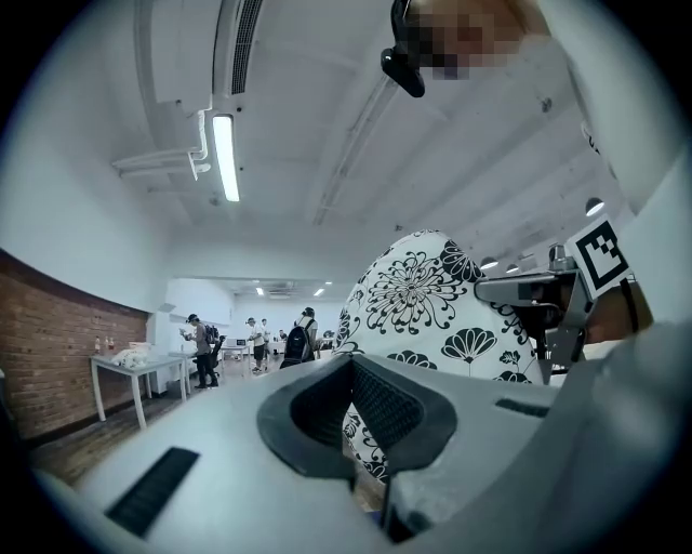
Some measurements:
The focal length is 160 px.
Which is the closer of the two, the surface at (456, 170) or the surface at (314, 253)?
surface at (456, 170)
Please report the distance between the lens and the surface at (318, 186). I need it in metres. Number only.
2.4
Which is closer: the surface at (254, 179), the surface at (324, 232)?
surface at (254, 179)
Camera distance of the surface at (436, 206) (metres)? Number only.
2.9
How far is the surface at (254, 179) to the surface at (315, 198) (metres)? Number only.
1.0
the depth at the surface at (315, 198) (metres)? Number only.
2.6
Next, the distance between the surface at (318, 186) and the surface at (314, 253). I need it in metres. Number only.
1.8
